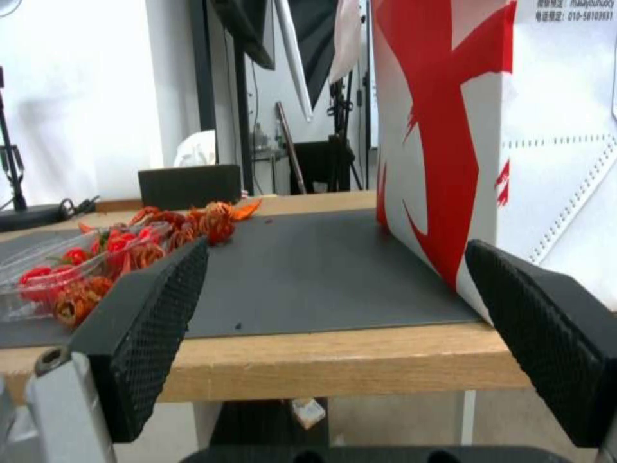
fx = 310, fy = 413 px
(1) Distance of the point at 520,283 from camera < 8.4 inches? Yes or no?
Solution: Yes
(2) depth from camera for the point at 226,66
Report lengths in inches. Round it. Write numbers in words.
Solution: Forty-six inches
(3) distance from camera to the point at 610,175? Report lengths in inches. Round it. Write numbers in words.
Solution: Seven inches
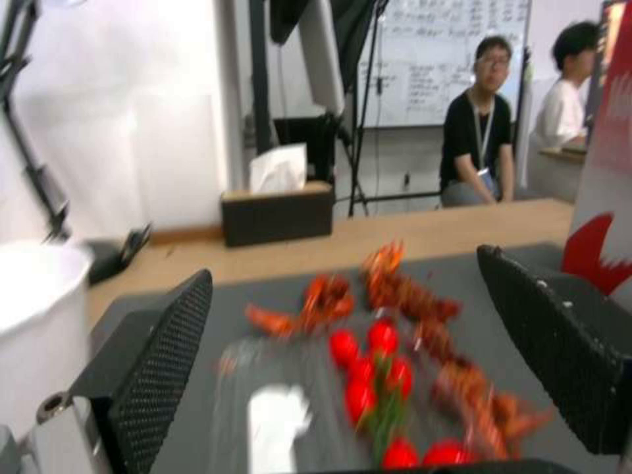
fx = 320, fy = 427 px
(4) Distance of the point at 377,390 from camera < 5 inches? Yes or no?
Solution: No
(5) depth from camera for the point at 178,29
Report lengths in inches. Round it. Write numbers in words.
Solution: Twenty-five inches
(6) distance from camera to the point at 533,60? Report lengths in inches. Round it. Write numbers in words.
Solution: One hundred nine inches
